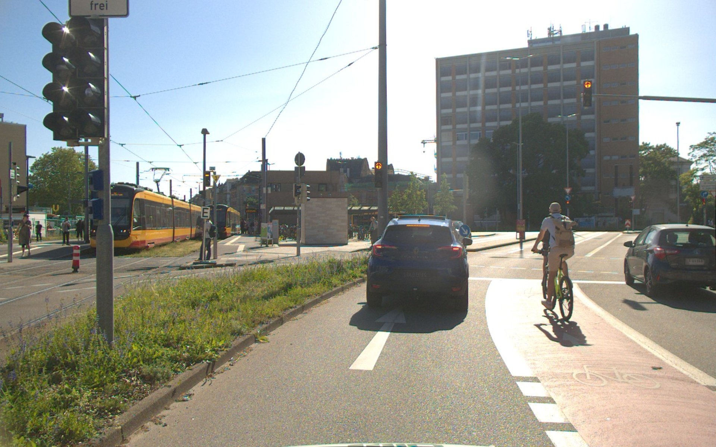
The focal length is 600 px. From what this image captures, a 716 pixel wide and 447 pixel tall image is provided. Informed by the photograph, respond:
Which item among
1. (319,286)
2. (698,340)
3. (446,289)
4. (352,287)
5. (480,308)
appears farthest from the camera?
(352,287)

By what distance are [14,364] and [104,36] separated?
2.98 m

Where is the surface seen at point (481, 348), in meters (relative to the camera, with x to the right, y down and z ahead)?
(1.44, 1.49, 7.35)

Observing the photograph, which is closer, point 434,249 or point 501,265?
point 434,249

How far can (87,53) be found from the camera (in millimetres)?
5556

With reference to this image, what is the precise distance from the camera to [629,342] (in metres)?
7.83

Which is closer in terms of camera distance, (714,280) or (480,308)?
(480,308)

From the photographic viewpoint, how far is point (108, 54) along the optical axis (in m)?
5.81

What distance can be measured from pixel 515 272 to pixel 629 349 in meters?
10.7

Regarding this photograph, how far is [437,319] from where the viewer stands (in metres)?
9.64

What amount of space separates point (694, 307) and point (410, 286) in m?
5.55

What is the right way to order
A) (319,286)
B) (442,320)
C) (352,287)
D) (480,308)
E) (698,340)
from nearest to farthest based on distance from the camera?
(698,340), (442,320), (480,308), (319,286), (352,287)

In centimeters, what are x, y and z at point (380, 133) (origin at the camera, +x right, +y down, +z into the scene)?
(53, -270, 1966)

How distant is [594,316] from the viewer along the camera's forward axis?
993cm

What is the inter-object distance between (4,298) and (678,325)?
12.7 meters

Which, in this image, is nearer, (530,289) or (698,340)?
(698,340)

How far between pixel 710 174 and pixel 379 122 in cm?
4568

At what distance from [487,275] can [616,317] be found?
693 centimetres

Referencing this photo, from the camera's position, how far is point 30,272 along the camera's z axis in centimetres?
1988

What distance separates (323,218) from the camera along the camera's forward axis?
37839mm

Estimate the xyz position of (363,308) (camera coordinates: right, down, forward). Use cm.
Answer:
(0, 146, 1041)

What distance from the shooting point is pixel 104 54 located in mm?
5591

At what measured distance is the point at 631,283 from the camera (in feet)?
50.3
